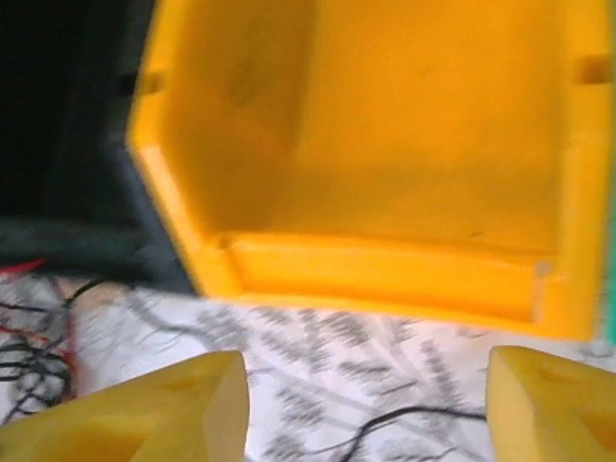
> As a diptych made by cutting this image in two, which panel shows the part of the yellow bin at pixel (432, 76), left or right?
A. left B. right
B.
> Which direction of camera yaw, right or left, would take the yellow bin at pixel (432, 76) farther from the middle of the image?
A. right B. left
B.
